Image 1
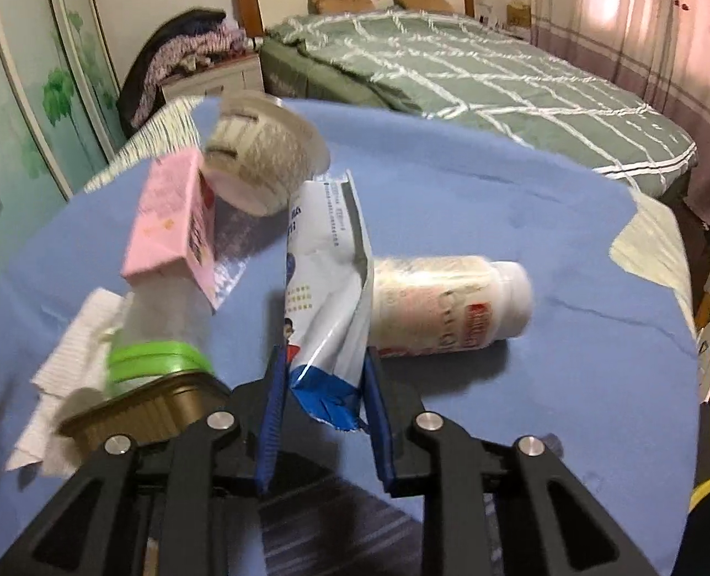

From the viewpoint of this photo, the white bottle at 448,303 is 14 cm away.
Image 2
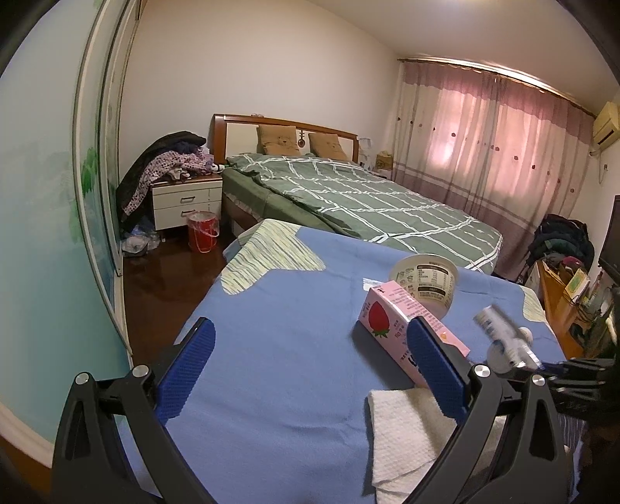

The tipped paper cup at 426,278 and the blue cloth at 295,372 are 17 cm apart.
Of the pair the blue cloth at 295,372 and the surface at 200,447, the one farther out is the blue cloth at 295,372.
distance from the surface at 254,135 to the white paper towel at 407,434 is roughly 245 cm
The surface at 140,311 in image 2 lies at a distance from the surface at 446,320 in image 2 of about 145 cm.
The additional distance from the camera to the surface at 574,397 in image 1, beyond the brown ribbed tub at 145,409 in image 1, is 6 cm.
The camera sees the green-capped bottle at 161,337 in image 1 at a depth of 13 cm.
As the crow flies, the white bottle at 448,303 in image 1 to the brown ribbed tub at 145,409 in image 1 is 12 cm.
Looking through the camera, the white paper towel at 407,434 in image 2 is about 14 cm away.
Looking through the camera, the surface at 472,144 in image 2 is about 232 cm away.
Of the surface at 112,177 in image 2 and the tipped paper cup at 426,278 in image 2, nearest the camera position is the tipped paper cup at 426,278 in image 2.
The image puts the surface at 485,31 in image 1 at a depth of 188 cm.
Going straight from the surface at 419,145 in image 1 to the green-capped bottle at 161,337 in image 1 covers 26 cm.
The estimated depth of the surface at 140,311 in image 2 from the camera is 111 cm.
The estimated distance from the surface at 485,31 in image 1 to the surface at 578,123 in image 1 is 178 cm.
